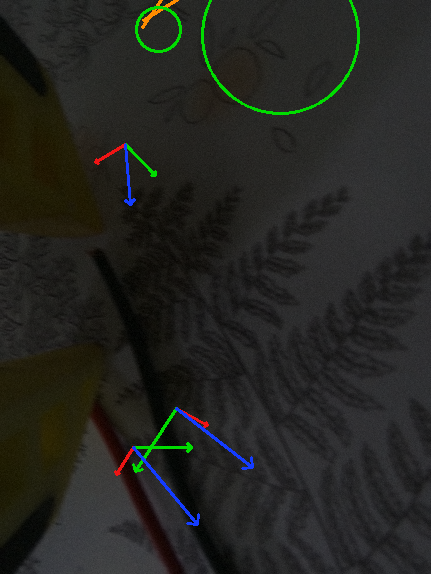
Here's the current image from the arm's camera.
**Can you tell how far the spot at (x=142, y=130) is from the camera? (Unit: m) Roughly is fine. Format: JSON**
{"answer_m": 0.09}

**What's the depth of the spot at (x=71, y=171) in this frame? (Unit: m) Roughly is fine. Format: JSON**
{"answer_m": 0.07}

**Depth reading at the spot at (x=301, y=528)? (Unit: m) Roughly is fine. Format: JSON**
{"answer_m": 0.06}

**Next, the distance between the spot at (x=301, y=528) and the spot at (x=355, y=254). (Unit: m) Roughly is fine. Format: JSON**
{"answer_m": 0.05}

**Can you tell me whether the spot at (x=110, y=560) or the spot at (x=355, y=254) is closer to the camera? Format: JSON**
{"answer": "spot at (x=355, y=254)"}

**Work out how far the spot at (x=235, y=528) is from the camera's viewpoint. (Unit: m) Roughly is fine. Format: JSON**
{"answer_m": 0.07}

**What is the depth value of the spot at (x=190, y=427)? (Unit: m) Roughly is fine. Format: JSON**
{"answer_m": 0.07}

